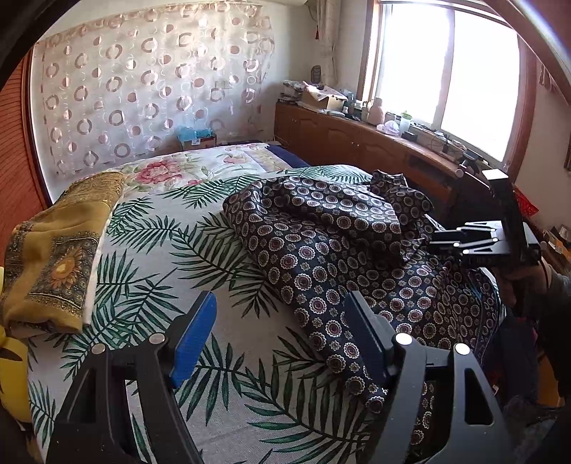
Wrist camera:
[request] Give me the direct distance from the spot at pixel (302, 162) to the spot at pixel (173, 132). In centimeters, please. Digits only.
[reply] 122.0
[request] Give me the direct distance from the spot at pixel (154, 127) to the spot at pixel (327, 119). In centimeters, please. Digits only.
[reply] 141.9
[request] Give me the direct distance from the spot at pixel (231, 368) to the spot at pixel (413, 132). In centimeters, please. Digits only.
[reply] 172.3
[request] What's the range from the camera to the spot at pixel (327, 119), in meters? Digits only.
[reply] 1.485
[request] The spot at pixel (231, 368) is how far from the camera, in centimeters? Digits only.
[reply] 14.9
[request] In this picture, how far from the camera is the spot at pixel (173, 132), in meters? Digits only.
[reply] 1.577
